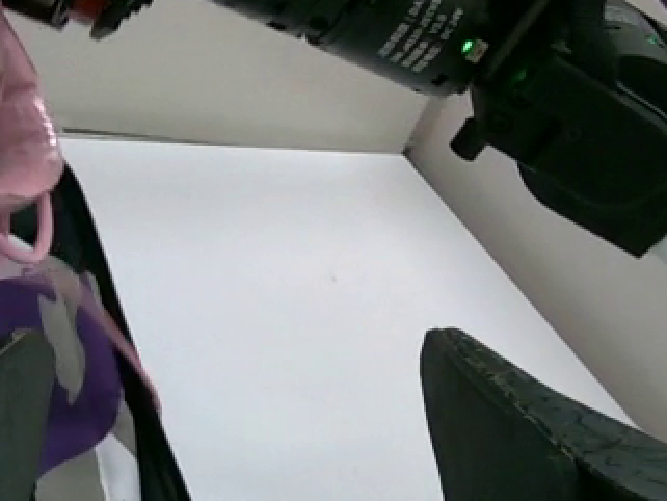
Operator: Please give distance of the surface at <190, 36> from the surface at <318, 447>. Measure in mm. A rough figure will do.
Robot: 442 mm
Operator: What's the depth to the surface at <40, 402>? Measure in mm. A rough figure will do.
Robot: 139 mm
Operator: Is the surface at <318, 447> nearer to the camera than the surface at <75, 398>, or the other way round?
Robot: the surface at <75, 398>
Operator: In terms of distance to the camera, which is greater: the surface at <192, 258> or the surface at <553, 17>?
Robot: the surface at <192, 258>
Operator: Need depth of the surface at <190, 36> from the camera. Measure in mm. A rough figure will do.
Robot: 832 mm
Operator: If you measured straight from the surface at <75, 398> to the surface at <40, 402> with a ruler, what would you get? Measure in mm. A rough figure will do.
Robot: 322 mm
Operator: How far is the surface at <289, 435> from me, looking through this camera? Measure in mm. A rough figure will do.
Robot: 644 mm
